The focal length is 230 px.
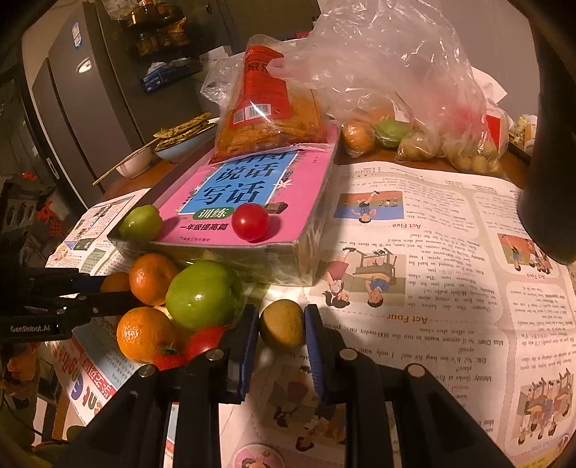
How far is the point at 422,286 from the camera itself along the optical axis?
0.123m

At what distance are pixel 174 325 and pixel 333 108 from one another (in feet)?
1.017

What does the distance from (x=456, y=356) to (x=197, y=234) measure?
0.222 m

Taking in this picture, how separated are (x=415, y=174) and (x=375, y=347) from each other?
0.195m

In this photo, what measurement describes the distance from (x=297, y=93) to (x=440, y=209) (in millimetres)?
259

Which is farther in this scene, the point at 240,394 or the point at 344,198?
the point at 344,198

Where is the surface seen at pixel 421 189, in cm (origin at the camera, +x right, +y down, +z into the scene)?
(13.3, -4.7, 19.6)

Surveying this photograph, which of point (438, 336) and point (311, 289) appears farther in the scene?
point (311, 289)

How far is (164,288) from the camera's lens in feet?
0.485

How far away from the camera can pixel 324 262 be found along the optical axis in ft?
0.524

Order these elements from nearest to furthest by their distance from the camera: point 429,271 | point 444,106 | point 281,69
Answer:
point 429,271
point 444,106
point 281,69

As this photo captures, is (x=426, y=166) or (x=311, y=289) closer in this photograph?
(x=311, y=289)

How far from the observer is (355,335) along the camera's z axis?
0.114 m

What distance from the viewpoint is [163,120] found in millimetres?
944

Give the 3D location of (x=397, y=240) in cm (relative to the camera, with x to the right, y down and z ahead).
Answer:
(8.2, 0.3, 15.6)

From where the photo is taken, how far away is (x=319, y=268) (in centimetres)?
15.7

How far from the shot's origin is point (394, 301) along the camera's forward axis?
0.122 m

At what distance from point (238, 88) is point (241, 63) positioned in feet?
0.227

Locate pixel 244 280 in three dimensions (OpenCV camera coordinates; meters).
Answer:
(-0.031, 0.033, 0.156)

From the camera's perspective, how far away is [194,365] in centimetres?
6.4

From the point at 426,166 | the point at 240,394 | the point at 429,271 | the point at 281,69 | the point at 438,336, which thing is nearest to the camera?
the point at 240,394

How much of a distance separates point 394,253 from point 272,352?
4.15 inches

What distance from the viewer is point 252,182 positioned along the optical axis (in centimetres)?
25.4
